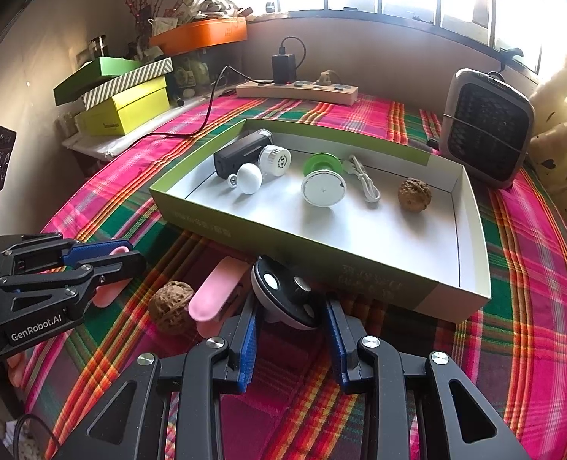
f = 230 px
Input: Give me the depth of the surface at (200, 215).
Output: Approximately 14.8 cm.
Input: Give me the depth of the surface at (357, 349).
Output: Approximately 7.3 cm.
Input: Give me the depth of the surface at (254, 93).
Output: Approximately 44.0 cm.
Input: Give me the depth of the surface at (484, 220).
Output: Approximately 17.0 cm.
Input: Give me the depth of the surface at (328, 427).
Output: Approximately 8.3 cm.
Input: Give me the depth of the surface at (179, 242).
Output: Approximately 17.2 cm.
